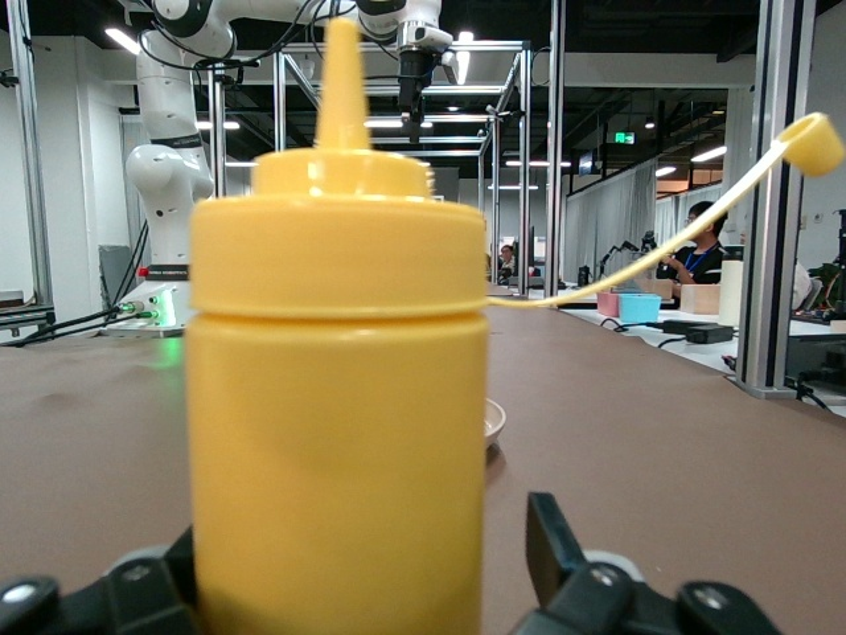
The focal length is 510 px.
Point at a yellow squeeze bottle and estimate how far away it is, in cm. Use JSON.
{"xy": [336, 336], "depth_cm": 8.2}
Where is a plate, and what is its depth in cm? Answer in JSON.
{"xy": [497, 426], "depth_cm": 41.2}
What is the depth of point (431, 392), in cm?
9.0
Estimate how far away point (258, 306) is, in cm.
8.2
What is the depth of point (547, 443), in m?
0.434
